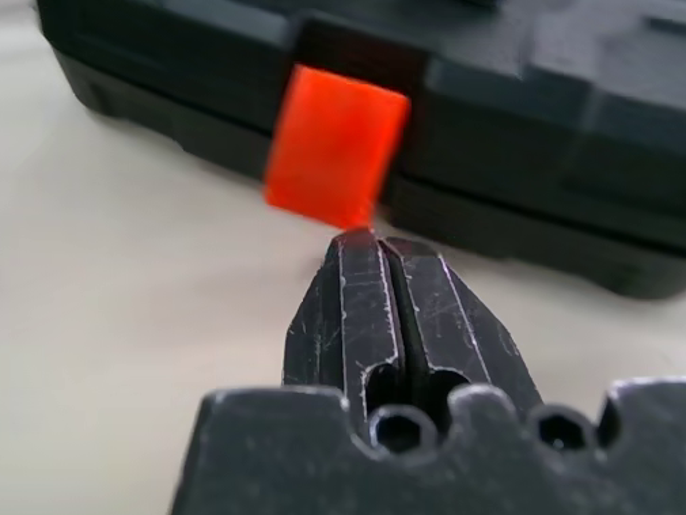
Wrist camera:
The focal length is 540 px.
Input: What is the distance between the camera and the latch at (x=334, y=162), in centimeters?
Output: About 13.3 cm from the camera.
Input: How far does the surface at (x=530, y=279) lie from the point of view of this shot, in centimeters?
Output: I'd estimate 16.6 cm.
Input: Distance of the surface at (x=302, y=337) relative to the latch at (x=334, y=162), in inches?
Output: About 2.8 in apart.
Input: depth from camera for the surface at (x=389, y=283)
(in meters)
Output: Close to 0.076 m.
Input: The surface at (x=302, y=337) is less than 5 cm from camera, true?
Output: no
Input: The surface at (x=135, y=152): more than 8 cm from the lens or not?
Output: yes
